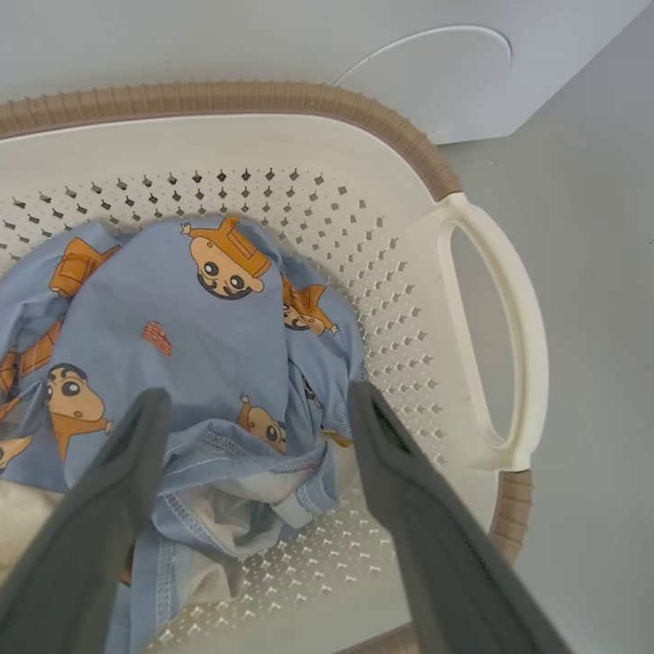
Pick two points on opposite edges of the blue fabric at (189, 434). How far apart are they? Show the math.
Actual span ≈ 19.3 cm
Endpoints: (24, 258), (281, 533)
Span in pixels = sqrt((281 - 24)^2 + (533 - 258)^2) = 376 px
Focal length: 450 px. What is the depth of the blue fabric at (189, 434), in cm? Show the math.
Distance from the camera = focal length * actual span / span in pixels = 450 * 19.3 / 376 = 23.1 cm
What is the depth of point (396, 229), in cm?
21.1
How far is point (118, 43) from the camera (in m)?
0.165
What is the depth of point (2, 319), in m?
0.223
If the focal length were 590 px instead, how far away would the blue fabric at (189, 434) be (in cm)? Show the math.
Distance from the camera = focal length * actual span / span in pixels = 590 * 19.3 / 376 = 30.3 cm
